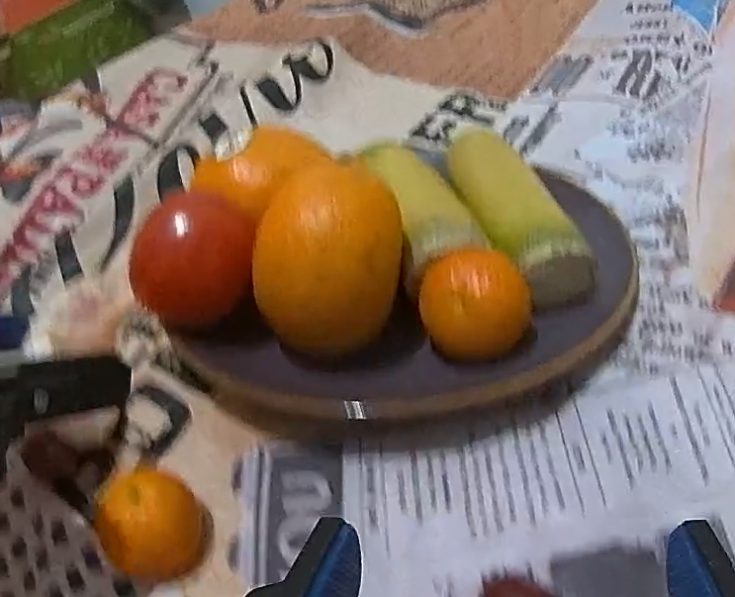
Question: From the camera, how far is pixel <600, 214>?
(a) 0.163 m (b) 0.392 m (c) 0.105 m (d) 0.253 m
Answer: (d)

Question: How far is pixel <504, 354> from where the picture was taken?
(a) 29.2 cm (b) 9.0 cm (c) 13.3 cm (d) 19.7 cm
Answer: (d)

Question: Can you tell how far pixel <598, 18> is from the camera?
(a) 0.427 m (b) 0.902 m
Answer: (a)

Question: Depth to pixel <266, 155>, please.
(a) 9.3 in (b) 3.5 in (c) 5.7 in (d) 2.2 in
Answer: (a)

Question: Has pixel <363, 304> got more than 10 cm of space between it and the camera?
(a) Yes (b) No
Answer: (a)

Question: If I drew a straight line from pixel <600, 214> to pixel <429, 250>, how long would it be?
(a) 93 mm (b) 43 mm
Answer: (a)

